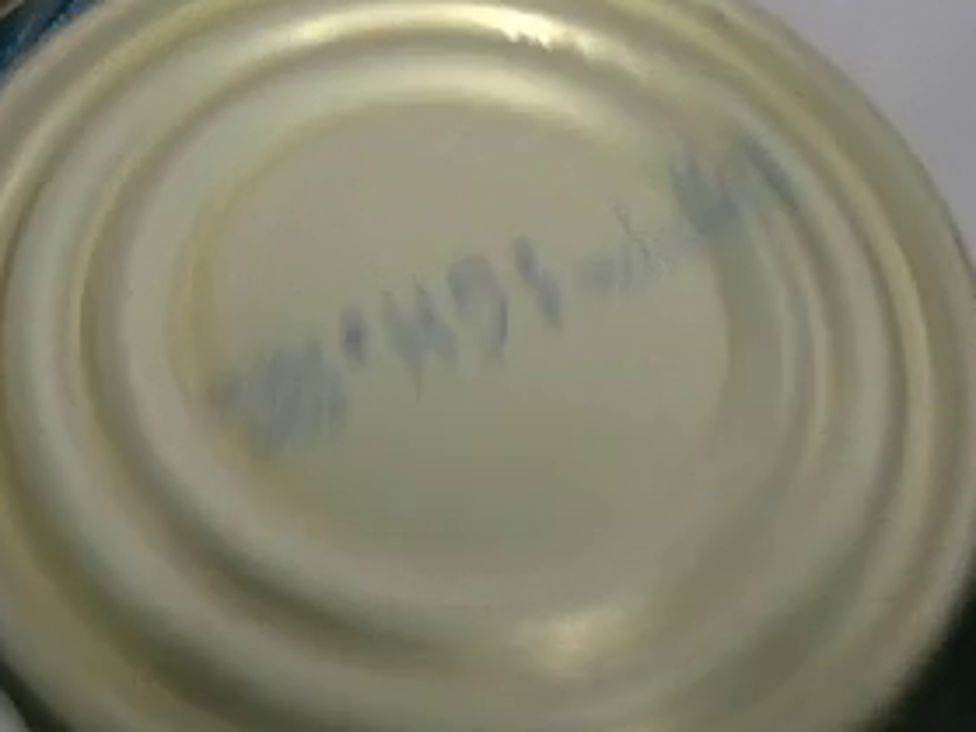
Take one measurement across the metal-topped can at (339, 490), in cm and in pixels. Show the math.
Real size ~ 7.3 cm
Opposite edges: (6, 678), (917, 165)
Size in the image = sqrt((917 - 6)**2 + (678 - 165)**2) = 1046 px
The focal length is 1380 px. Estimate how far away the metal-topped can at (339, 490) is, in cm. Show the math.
Depth = focal length * real size / size in the image = 1380 * 7.3 / 1046 = 9.6 cm
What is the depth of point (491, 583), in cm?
8.4
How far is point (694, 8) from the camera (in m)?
0.107
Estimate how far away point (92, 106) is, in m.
0.100
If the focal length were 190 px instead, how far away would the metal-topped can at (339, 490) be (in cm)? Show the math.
Depth = focal length * real size / size in the image = 190 * 7.3 / 1046 = 1.3 cm
